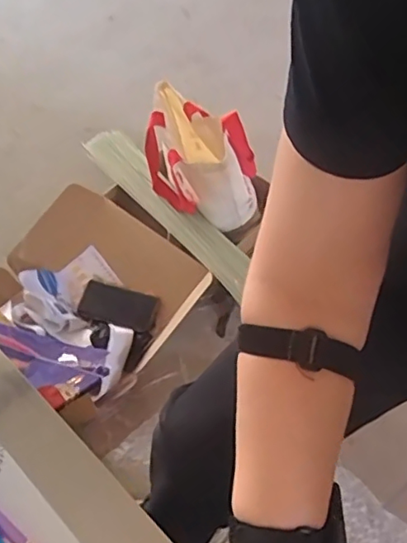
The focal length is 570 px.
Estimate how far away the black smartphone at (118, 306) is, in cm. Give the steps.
Edges: (80, 298), (157, 317)
Actual size across the line of sight: about 15.8 cm
Size in pixels = sqrt((157 - 80)^2 + (317 - 298)^2) = 79 px
Depth = focal length * actual size / size in pixels = 570 * 15.8 / 79 = 114.0 cm
